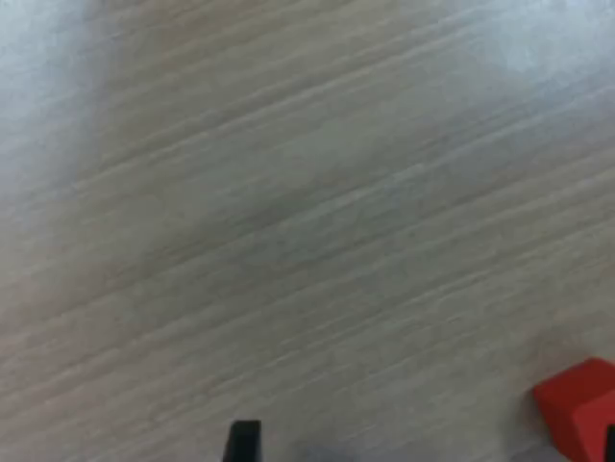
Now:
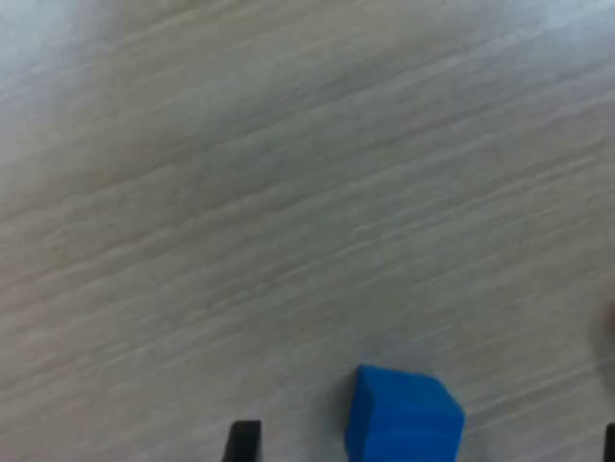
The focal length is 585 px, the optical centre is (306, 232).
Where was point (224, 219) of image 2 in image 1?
[164, 339]
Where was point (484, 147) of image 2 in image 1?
[392, 265]
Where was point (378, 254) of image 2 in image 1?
[303, 364]
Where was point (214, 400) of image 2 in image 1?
out of view
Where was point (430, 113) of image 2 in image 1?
[343, 238]
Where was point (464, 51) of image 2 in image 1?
[369, 185]
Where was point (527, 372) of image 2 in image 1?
out of view
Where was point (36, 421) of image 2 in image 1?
out of view
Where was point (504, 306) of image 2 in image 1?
[419, 406]
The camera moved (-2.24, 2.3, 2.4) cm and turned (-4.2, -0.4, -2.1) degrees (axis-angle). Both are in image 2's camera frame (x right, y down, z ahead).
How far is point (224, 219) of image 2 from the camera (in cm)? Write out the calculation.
Same point in image 1: (164, 339)
Lens distortion: small
Without the rotation = (164, 339) rotated by (4.2, 0.4, 2.1) degrees = (167, 290)
Parallax in y = 290 − 219 = 71 px
Pixels from centre = 290 − 232 = 58 px
Depth = (focal length × move down − pixels from centre × move ahead) ÷ parallax = (585 × 2.3 − 58 × 2.4) ÷ 71 = (1345.5 − 139.2) ÷ 71 = 1206.3 ÷ 71 = 17.0 cm
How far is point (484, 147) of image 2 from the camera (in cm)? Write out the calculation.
Same point in image 1: (392, 265)
Lens distortion: small
Without the rotation = (392, 265) rotated by (4.2, 0.4, 2.1) degrees = (396, 225)
Parallax in x = 396 − 484 = -88 px
Pixels from centre = 396 − 306 = 90 px
Depth = (focal length × move right − pixels from centre × move ahead) ÷ parallax = (585 × (-2.24) − 90 × 2.4) ÷ (-88) = (-1310.4 − 216) ÷ (-88) = -1526.4 ÷ (-88) = 17.3 cm
